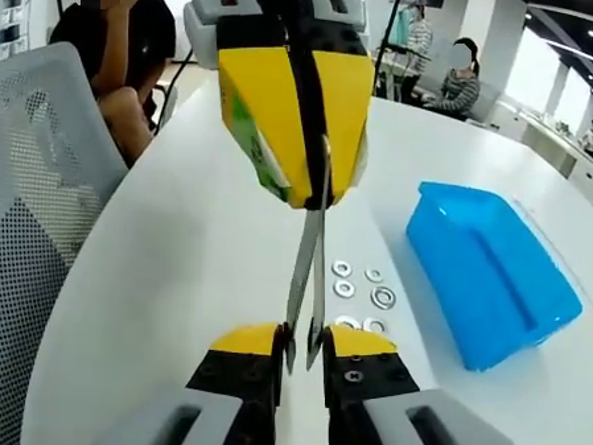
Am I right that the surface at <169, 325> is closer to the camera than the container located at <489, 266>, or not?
Yes
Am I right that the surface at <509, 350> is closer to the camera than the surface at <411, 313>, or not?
Yes
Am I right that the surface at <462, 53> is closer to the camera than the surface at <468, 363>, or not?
No
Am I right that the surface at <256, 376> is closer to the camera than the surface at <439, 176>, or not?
Yes
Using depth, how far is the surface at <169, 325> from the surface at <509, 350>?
Approximately 206 millimetres
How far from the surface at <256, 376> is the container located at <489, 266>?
Approximately 261 millimetres
